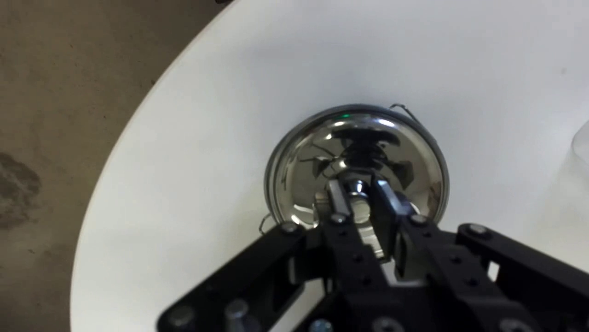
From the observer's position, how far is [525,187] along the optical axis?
0.248 meters

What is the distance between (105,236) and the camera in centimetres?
29.0

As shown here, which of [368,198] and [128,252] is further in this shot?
[128,252]

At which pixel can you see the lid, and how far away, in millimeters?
[349,148], 179 millimeters

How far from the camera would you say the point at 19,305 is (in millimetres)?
1332

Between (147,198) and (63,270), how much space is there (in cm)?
129.2

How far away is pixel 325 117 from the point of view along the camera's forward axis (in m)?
0.176

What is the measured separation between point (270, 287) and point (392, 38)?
0.182m

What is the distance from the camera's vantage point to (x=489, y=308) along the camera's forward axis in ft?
0.254

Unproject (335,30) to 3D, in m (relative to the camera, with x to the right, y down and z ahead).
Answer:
(0.026, -0.089, 0.219)

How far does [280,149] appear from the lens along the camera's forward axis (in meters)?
0.184

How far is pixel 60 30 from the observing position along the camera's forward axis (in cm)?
95.4

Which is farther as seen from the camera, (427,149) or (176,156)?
(176,156)

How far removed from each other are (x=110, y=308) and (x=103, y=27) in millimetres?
892

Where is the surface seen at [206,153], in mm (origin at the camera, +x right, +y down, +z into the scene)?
(-67, -10, 257)

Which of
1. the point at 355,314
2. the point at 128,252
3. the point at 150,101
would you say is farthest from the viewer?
the point at 128,252

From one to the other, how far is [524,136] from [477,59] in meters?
0.065

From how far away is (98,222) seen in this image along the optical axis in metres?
0.285
